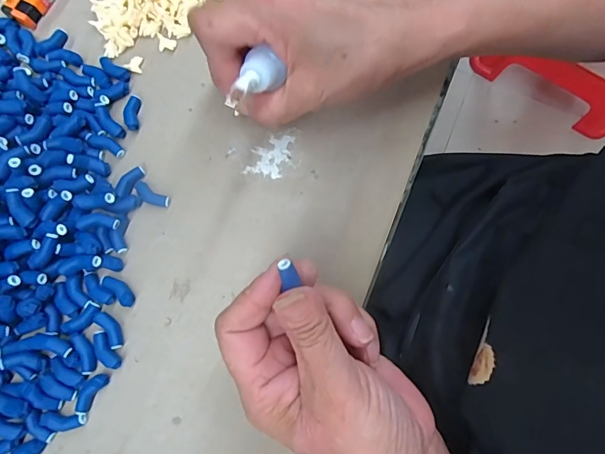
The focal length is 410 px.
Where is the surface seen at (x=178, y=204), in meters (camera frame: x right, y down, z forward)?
(-0.080, -0.015, 0.265)

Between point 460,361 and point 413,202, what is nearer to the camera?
point 460,361

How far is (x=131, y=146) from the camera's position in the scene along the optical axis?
272 millimetres

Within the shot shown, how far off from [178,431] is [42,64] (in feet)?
0.835

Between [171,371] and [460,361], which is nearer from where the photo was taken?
[171,371]

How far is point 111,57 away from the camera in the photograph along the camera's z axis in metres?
0.285

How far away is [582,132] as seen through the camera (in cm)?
103.8

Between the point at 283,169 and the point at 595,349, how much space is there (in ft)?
0.625

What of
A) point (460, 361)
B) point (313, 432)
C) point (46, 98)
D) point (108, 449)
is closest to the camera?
point (313, 432)

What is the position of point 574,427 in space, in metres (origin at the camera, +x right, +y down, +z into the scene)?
(0.117, 0.086, 0.177)

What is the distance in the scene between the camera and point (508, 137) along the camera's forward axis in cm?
108.0

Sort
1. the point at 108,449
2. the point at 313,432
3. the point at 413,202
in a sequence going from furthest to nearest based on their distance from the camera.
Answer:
the point at 413,202, the point at 108,449, the point at 313,432

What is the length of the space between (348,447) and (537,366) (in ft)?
0.321

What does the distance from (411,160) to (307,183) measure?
75 millimetres

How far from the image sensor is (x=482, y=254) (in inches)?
12.65

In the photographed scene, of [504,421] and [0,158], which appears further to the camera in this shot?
[0,158]

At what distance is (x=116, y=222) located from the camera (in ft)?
0.820

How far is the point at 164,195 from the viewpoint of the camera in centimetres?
26.3

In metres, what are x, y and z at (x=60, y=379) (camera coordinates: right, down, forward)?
(-0.138, 0.087, 0.235)

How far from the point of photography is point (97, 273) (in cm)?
25.2

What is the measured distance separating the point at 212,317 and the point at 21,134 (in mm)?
167

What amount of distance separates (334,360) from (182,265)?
0.406 feet

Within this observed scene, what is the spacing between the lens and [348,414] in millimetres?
174
